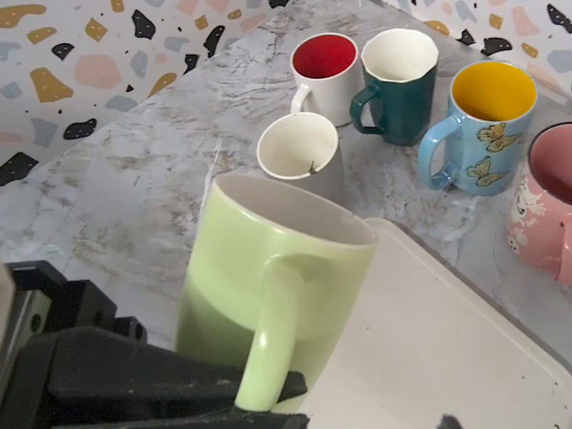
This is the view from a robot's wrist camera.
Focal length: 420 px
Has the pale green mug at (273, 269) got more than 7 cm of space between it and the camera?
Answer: Yes
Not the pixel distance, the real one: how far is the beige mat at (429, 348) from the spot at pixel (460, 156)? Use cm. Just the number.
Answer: 18.3
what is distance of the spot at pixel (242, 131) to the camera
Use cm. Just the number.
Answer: 59.5
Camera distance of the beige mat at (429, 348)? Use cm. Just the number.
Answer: 38.0
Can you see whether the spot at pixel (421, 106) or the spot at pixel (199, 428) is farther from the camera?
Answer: spot at pixel (421, 106)
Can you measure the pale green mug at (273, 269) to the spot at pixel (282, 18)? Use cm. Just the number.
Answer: 64.7
